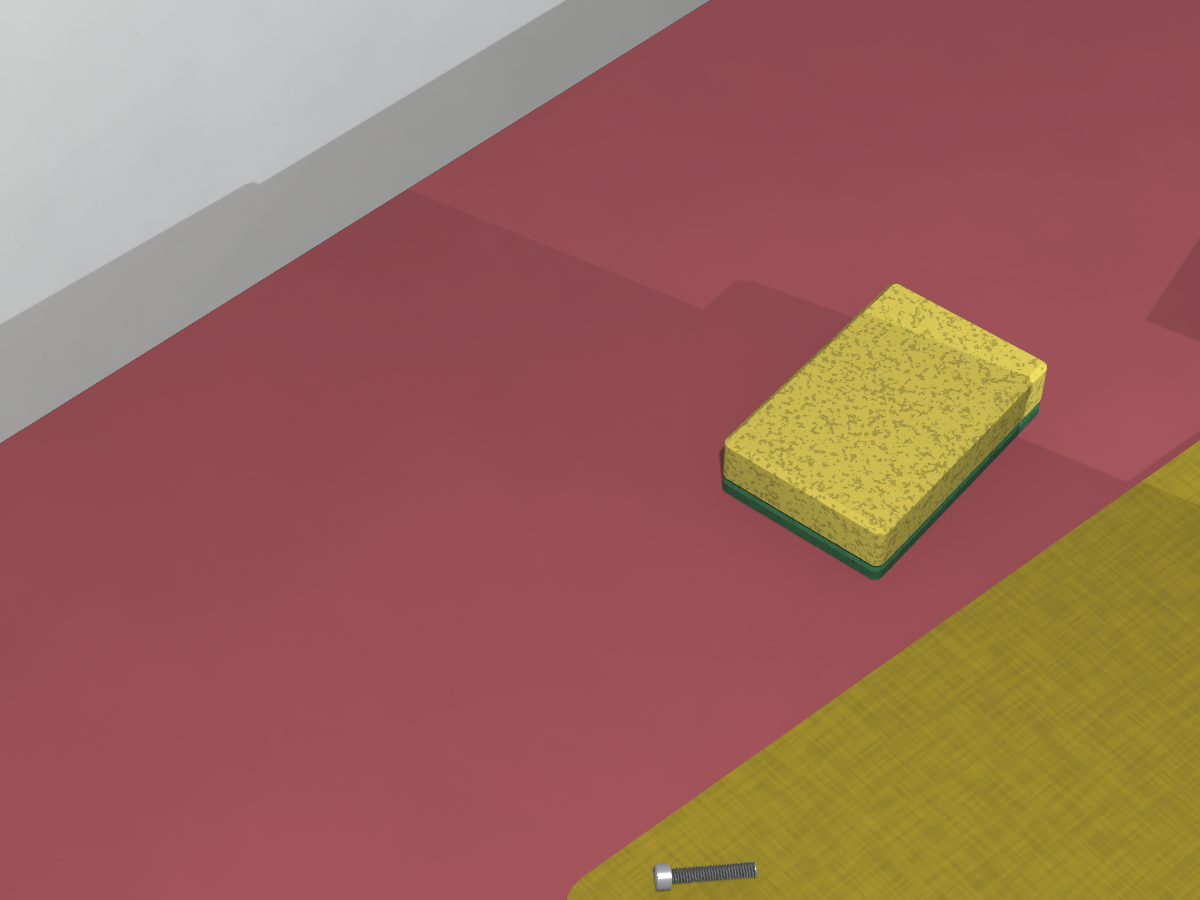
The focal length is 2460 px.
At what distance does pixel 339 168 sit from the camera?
3.337 feet

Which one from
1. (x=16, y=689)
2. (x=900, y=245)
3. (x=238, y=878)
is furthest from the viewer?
(x=900, y=245)

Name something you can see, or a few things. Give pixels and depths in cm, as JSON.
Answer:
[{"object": "sponge", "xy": [883, 429], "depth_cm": 82.4}]

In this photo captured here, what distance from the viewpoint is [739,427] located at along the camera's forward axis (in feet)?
2.711

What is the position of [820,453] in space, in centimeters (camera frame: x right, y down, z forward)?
(7.3, 0.1, 81.7)

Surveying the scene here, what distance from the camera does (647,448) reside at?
2.799ft

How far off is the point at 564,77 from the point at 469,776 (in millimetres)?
430

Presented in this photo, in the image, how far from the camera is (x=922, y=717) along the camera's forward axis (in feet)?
2.536

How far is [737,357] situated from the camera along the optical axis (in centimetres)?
88.3

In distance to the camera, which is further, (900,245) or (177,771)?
(900,245)

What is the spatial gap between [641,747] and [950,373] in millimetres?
177

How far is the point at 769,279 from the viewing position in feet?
2.986

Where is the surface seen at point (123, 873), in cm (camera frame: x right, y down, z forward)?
(-14.3, 12.7, 73.7)

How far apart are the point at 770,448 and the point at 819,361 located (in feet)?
0.147

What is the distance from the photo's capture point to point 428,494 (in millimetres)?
839

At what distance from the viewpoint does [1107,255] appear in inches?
36.18

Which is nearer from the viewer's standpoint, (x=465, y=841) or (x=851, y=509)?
(x=465, y=841)

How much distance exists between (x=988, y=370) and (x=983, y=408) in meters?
0.018
